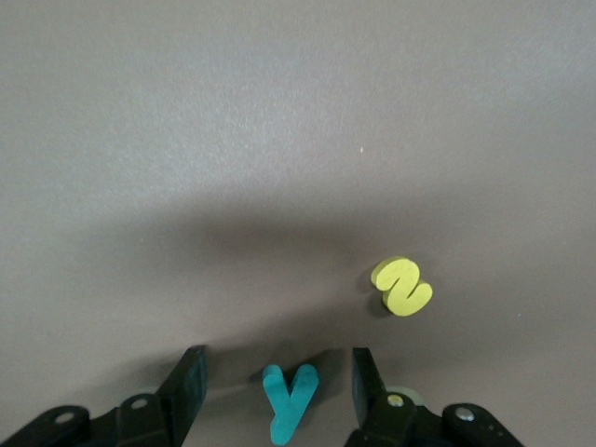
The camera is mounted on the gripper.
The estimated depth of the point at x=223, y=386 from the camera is 15.3 cm.
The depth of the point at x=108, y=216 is 14.1 cm.
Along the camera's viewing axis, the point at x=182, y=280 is 14.7 cm out.
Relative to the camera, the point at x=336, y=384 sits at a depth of 15.8 cm.
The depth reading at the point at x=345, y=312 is 15.5 cm.
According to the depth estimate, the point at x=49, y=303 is 14.2 cm from the camera.
